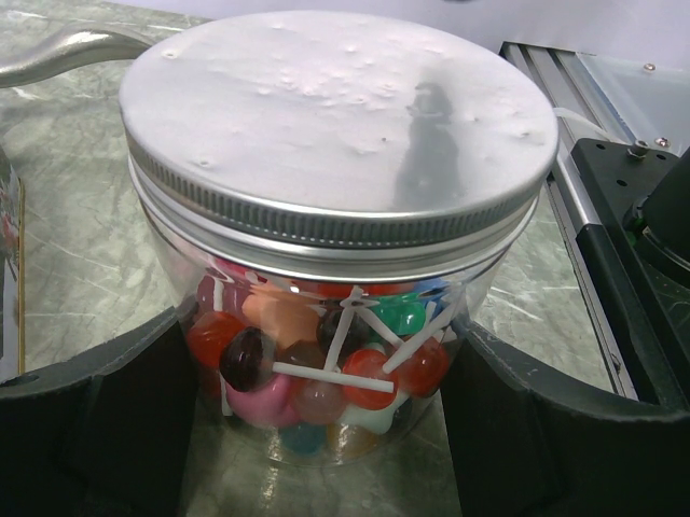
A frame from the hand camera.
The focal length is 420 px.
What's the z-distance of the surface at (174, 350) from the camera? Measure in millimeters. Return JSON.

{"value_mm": 105}

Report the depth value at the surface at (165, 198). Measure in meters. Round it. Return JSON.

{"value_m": 0.06}

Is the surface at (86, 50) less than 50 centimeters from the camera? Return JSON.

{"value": true}

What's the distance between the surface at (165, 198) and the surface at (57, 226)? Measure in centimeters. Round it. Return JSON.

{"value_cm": 16}

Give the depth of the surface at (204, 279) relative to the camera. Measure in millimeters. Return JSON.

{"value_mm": 77}

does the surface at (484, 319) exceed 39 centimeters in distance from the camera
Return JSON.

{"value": false}

